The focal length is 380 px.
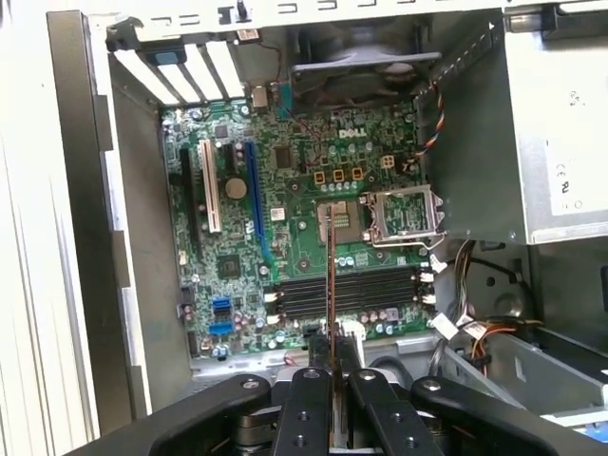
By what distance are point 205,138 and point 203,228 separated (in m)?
0.087

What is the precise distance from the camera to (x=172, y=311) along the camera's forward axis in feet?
1.107

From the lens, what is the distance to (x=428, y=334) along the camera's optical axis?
378 mm

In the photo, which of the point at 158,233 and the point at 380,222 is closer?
the point at 158,233

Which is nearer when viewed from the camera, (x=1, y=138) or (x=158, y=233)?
(x=158, y=233)

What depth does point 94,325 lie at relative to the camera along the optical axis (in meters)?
0.207

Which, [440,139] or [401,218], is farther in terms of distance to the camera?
[401,218]

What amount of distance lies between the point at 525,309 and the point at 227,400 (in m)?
0.379

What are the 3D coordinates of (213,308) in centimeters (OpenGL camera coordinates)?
(-8.8, -7.3, -36.0)

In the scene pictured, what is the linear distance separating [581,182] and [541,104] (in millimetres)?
54

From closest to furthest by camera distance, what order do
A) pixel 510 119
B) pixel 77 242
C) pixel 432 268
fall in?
1. pixel 77 242
2. pixel 510 119
3. pixel 432 268

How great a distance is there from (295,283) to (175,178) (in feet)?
0.501

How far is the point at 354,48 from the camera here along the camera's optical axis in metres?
0.223

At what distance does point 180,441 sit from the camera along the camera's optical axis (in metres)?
0.088

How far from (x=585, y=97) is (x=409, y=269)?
195 mm

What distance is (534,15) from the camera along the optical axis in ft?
0.732

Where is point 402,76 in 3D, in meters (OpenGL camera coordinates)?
(0.067, 0.106, -0.255)

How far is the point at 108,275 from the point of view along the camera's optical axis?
20.7 centimetres

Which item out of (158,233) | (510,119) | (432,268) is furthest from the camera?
(432,268)

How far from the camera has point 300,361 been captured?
37.2cm

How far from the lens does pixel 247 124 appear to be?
1.184 ft

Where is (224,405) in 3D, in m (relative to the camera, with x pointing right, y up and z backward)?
(-0.021, -0.046, -0.098)

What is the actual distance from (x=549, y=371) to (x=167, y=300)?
12.24 inches
